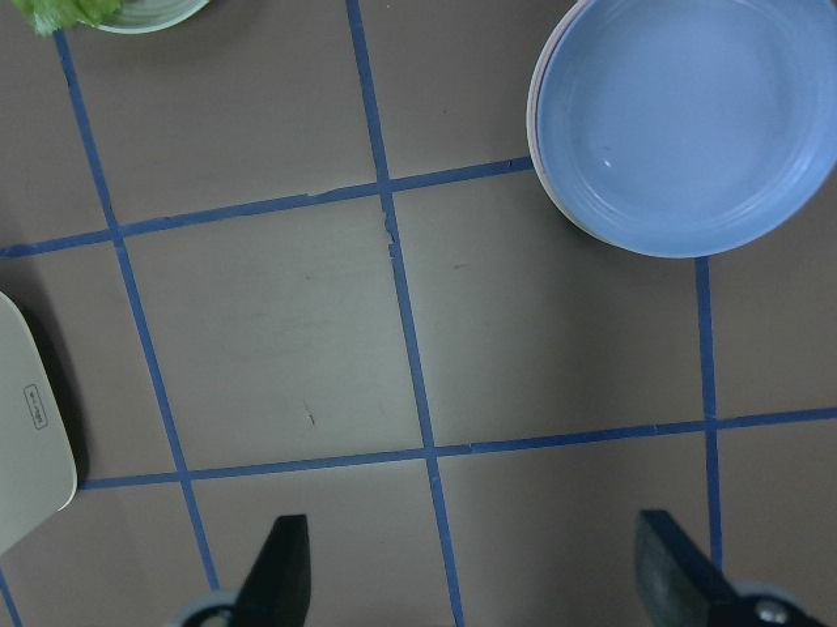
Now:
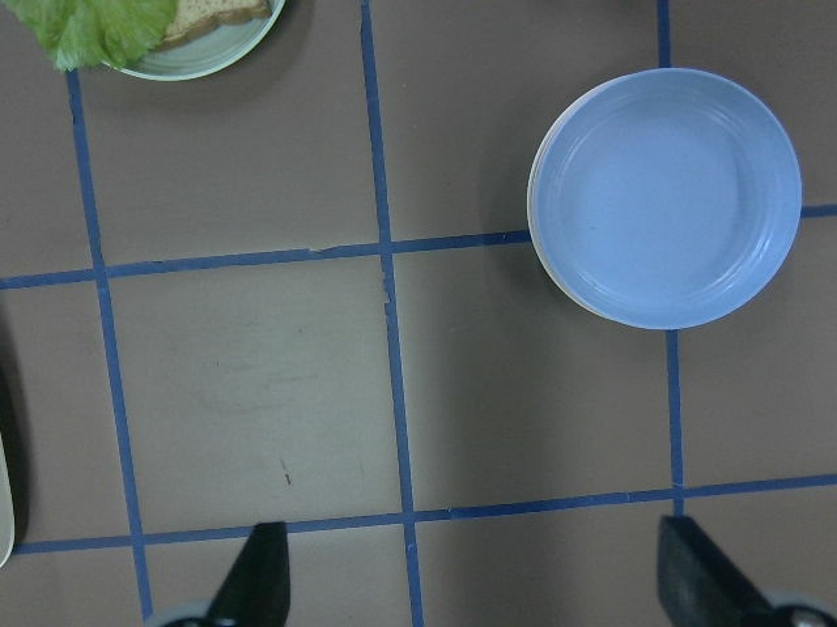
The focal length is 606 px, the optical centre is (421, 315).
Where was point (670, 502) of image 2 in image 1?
[702, 434]
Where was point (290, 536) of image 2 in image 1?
[320, 472]
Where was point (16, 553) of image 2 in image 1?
[81, 489]
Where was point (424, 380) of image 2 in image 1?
[435, 320]
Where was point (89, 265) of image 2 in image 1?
[104, 226]
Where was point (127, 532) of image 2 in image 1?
[173, 469]
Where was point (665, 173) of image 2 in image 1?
[689, 76]
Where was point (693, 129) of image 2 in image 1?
[723, 21]
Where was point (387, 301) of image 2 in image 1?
[391, 241]
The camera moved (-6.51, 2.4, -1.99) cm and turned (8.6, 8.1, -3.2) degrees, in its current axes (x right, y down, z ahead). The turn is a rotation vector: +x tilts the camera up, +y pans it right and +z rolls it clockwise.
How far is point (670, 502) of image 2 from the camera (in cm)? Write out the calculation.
Match in image 1: (702, 434)
Lens distortion: small
Without the rotation = (702, 434) rotated by (-8.6, -8.1, 3.2) degrees = (604, 536)
Parallax in x = 604 - 670 = -66 px
Pixels from centre = 604 - 421 = 183 px
Depth = (focal length * move right - pixels from centre * move ahead) / parallax = (606 * (-6.51) - 183 * (-1.99)) / (-66) = (-3945.06 - (-364.17)) / (-66) = -3580.89 / (-66) = 54.3 cm
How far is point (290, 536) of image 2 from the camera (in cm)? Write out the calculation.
Match in image 1: (320, 472)
Lens distortion: small
Without the rotation = (320, 472) rotated by (-8.6, -8.1, 3.2) degrees = (209, 573)
Parallax in x = 209 - 290 = -81 px
Pixels from centre = 209 - 421 = -212 px
Depth = (focal length * move right - pixels from centre * move ahead) / parallax = (606 * (-6.51) - (-212) * (-1.99)) / (-81) = (-3945.06 - 421.88) / (-81) = -4366.94 / (-81) = 53.9 cm
